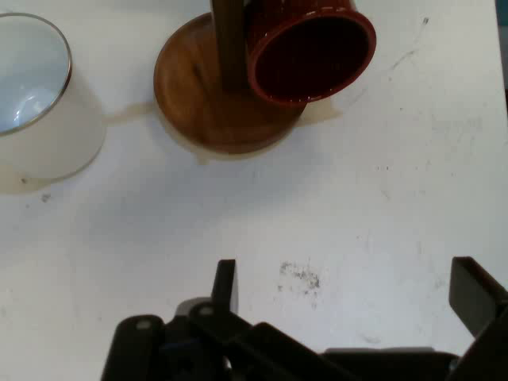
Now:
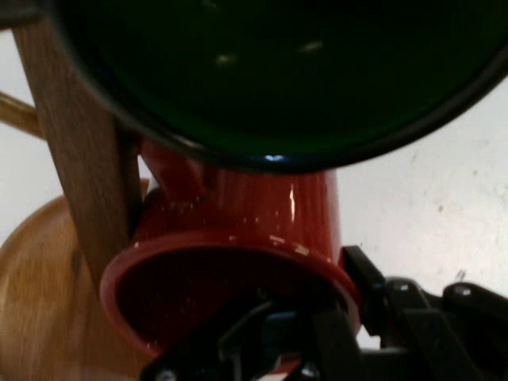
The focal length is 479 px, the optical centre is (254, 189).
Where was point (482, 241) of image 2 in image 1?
out of view
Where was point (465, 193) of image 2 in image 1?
out of view
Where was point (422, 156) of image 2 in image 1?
out of view
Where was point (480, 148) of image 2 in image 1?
out of view
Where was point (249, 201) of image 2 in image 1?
out of view
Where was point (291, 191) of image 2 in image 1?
out of view
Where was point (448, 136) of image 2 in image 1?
out of view
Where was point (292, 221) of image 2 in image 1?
out of view
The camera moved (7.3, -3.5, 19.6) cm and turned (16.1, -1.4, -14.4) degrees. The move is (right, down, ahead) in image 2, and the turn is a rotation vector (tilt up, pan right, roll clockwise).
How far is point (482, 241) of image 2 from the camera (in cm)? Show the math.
Match in image 1: out of view, so can't triangulate
Estimated depth ≈ 31.6 cm
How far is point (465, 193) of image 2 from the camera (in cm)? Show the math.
Match in image 1: out of view, so can't triangulate
Estimated depth ≈ 33.8 cm
